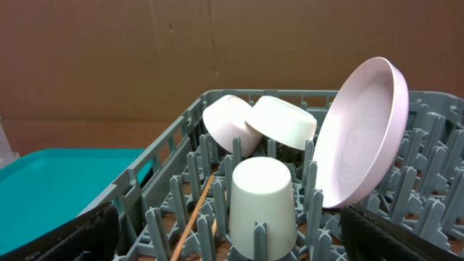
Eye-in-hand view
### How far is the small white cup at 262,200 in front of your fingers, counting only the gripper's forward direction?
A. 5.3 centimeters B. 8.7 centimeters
B. 8.7 centimeters

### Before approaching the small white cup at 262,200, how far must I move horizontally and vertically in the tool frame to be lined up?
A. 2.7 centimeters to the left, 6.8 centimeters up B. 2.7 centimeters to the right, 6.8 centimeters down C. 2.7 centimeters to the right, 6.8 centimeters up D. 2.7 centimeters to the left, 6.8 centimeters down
B. 2.7 centimeters to the right, 6.8 centimeters down

